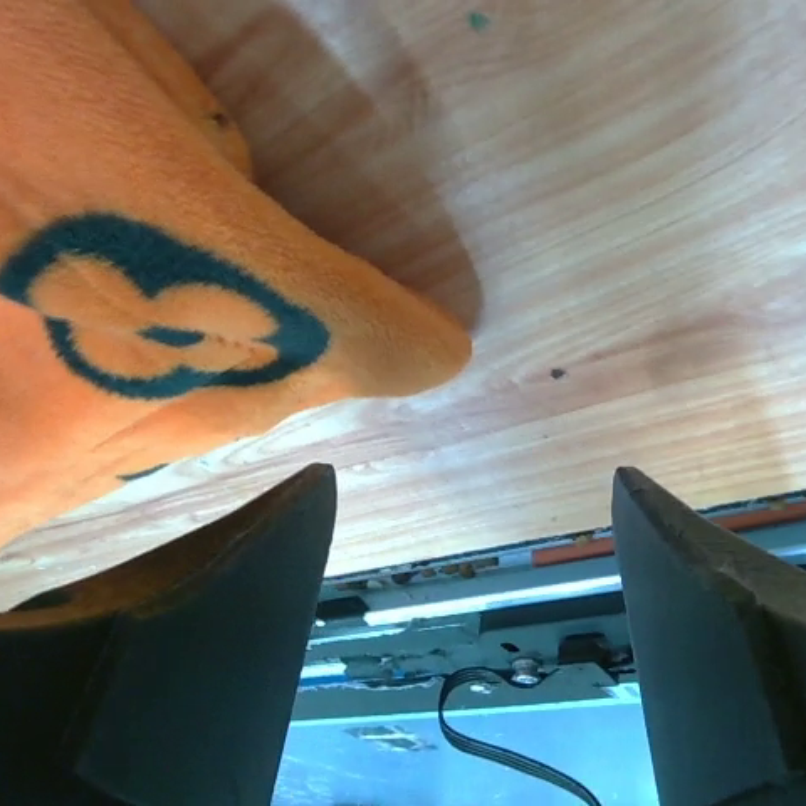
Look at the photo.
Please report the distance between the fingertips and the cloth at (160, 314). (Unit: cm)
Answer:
7.3 centimetres.
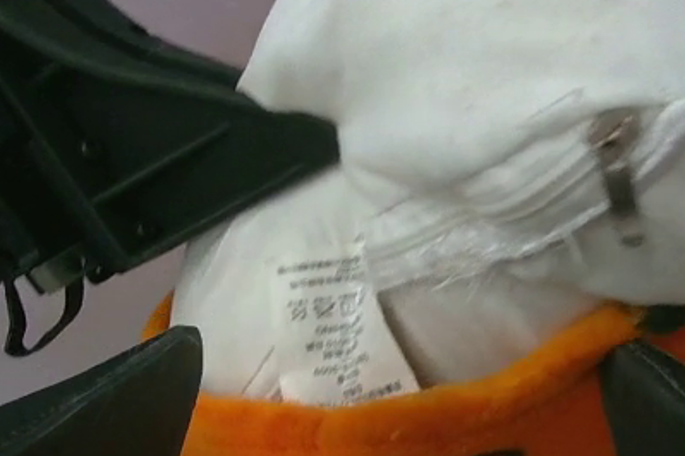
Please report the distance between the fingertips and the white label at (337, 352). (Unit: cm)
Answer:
3.2 centimetres.
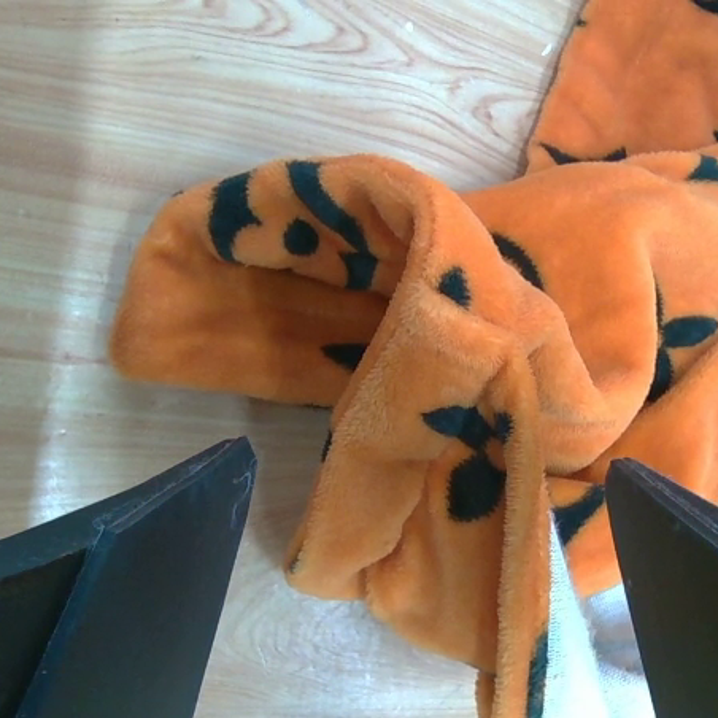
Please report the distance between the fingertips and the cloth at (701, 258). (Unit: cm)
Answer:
14.5 centimetres.
